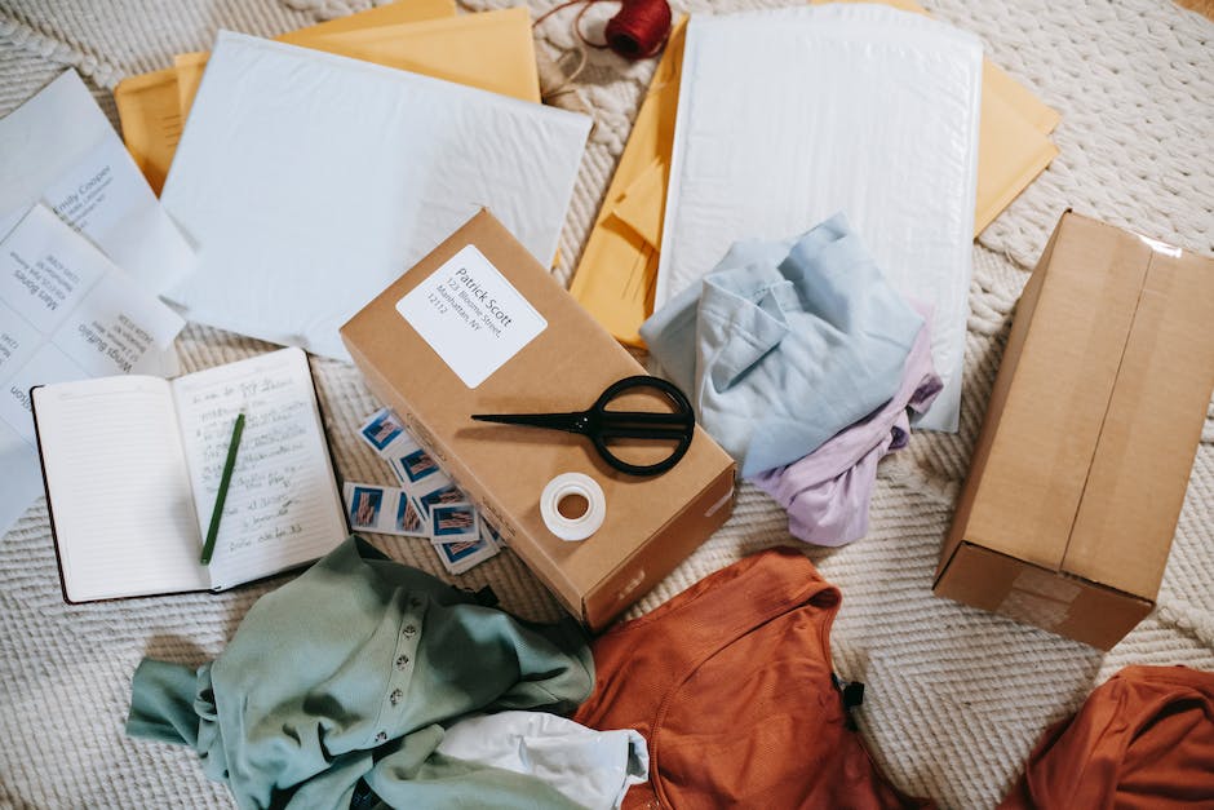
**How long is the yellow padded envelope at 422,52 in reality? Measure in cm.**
31.9 centimeters

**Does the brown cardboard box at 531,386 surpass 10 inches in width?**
nope

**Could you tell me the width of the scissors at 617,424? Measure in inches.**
2.3 inches

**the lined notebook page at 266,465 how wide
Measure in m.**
0.113 meters

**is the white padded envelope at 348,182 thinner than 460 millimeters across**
yep

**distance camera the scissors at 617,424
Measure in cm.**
80.3 centimeters

